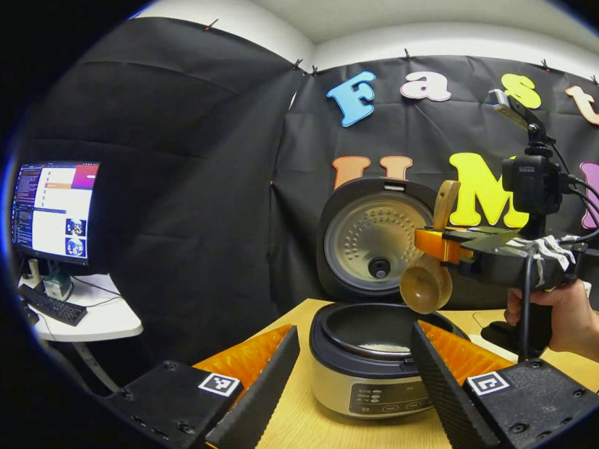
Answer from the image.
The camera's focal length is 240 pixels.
- Q: distance between point 309,138 and the round silver-and-black rice cooker at pixel 368,372 (millimeters)?
- 970 mm
- What is the direct line distance between point 282,176 and point 493,146 (millimeters)?
- 828 mm
- Depth to point 336,136, please. Give it in millimeters.
- 899 mm
